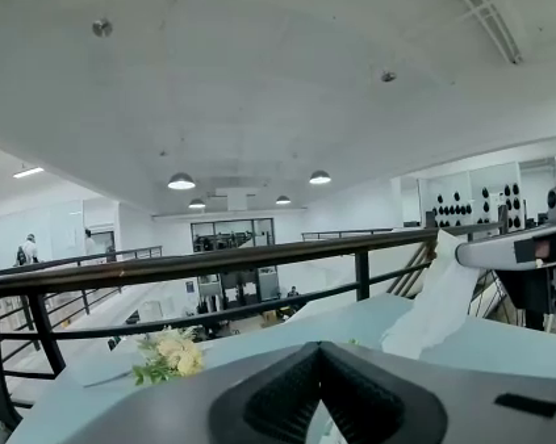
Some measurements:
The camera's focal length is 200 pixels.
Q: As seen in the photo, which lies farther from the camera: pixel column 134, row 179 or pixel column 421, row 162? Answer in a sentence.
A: Of pixel column 134, row 179 and pixel column 421, row 162, the more remote from the camera is pixel column 134, row 179.
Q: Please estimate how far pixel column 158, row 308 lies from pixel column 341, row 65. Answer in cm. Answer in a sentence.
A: The distance of pixel column 158, row 308 from pixel column 341, row 65 is about 783 cm.
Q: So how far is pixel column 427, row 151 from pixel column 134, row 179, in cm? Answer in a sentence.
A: Taking depth into account, pixel column 427, row 151 and pixel column 134, row 179 are 618 cm apart.
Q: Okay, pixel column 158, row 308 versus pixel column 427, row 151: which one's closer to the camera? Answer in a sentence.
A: Of pixel column 158, row 308 and pixel column 427, row 151, the lower depth value goes to pixel column 427, row 151.
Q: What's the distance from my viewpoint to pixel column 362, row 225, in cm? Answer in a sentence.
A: Pixel column 362, row 225 lies at roughly 490 cm from the camera.
